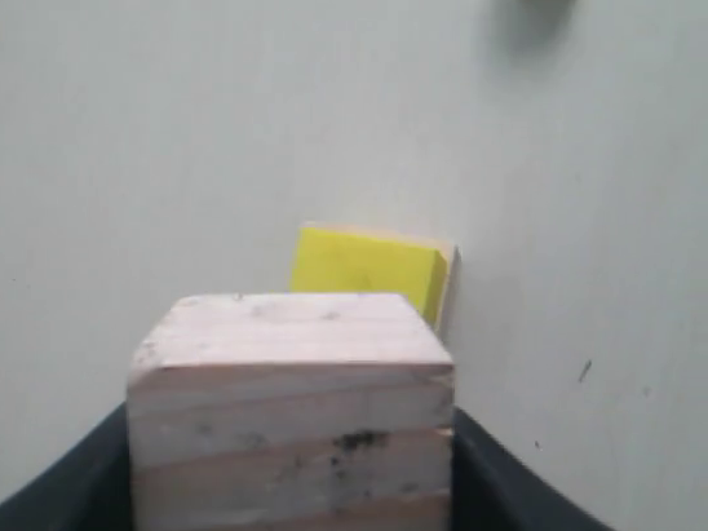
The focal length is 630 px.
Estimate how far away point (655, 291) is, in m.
0.36
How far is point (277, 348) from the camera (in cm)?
9.4
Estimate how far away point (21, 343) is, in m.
0.48
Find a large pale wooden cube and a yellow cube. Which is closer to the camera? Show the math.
Large pale wooden cube: pixel (290, 416), depth ≈ 8.9 cm
Yellow cube: pixel (339, 259), depth ≈ 27.0 cm
Comparison: 8.9 < 27.0
Closer: large pale wooden cube
